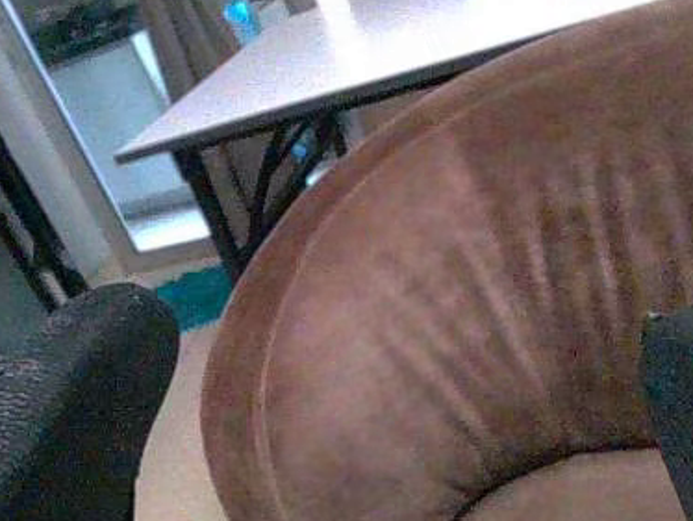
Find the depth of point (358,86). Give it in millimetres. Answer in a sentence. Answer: The estimated depth of point (358,86) from the camera is 791 mm.
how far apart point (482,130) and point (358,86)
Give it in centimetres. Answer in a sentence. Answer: Between point (482,130) and point (358,86), the distance is 18.9 cm.
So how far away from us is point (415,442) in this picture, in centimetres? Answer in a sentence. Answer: The depth of point (415,442) is 63.0 cm.
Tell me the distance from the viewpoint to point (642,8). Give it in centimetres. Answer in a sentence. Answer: The distance between the lens and point (642,8) is 65.1 cm.
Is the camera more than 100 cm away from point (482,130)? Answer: No
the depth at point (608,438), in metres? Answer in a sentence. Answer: Measured from the camera, point (608,438) is 0.671 m away.
